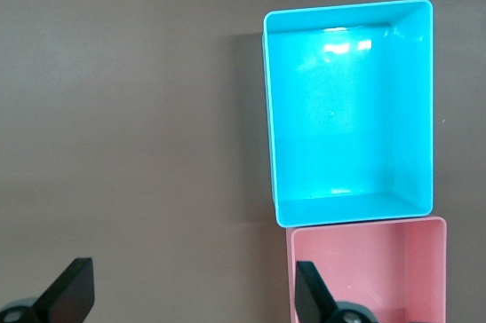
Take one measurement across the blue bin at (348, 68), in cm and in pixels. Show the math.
Actual size ≈ 32.4 cm
Edge pixels: (346, 5), (360, 220)
Size in the image = sqrt((360 - 346)^2 + (220 - 5)^2) = 215 px
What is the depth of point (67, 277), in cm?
13.0
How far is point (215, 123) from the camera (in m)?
0.606
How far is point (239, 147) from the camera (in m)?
0.610
